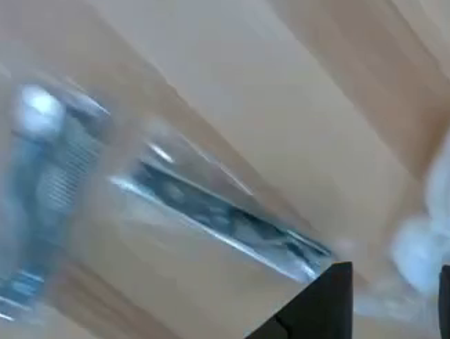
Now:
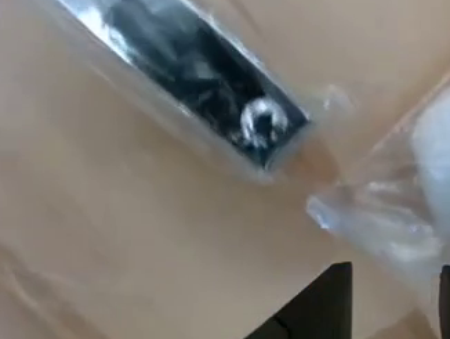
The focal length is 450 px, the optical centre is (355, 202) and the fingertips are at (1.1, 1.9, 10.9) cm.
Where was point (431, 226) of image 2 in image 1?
[417, 295]
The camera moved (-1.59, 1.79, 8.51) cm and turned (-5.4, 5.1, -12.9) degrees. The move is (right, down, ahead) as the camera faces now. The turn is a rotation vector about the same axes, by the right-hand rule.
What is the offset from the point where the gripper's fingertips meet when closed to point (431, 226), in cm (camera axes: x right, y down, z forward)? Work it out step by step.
Match in image 1: (417, 295)
Lens distortion: small
With the camera's turn undone = (417, 295) rotated by (5.4, -5.1, 12.9) degrees = (359, 258)
Shift in x = 359 − 431 = -72 px
Pixels from centre = 359 − 355 = 4 px
Depth = (focal length × move right − pixels from centre × move ahead) ÷ shift = (450 × (-1.59) − 4 × 8.51) ÷ (-72) = (-715.5 − 34.04) ÷ (-72) = -749.54 ÷ (-72) = 10.4 cm
Right of the camera = (x − centre x) × depth ÷ focal length = (431 − 355) × 10.4 ÷ 450 = 1.8 cm
Down from the camera = (y − centre y) × depth ÷ focal length = (226 − 202) × 10.4 ÷ 450 = 0.6 cm
Offset = (right, down, depth) − fingertips = (1.8, 0.6, 10.4) − (1.1, 1.9, 10.9) = (0.7, -1.3, -0.5) cm
Between the fingers? maybe
